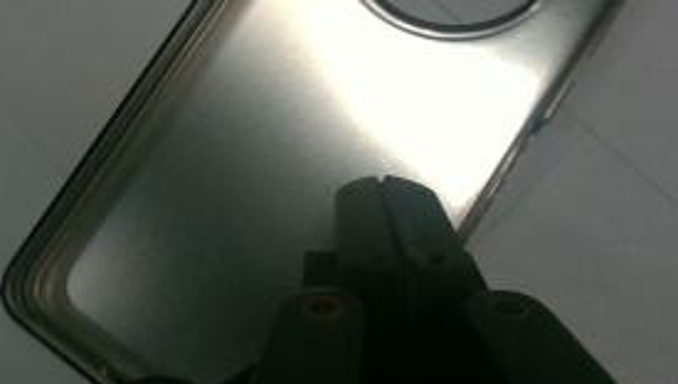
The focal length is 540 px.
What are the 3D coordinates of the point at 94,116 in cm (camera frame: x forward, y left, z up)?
(13.1, 6.0, 1.9)

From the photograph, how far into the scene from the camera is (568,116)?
0.119m

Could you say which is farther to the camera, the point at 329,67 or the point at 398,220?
the point at 329,67

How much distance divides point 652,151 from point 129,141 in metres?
0.119

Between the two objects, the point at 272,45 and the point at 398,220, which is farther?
the point at 272,45

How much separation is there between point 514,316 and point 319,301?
2.5cm

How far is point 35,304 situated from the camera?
4.90 inches

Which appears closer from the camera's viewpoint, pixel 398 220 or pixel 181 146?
pixel 398 220

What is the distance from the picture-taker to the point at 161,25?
0.437 feet

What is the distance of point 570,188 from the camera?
0.116 meters

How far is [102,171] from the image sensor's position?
0.128 m

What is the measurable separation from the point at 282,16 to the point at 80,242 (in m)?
0.073

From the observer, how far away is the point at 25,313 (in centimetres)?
12.4

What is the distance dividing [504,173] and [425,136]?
0.063 feet

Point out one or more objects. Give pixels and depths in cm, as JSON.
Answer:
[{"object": "plate", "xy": [329, 112], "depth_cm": 12.5}]

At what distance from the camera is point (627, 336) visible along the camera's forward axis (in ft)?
0.361

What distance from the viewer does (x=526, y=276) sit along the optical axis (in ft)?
0.375

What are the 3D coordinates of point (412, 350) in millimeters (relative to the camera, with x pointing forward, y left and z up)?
(76, -10, -22)
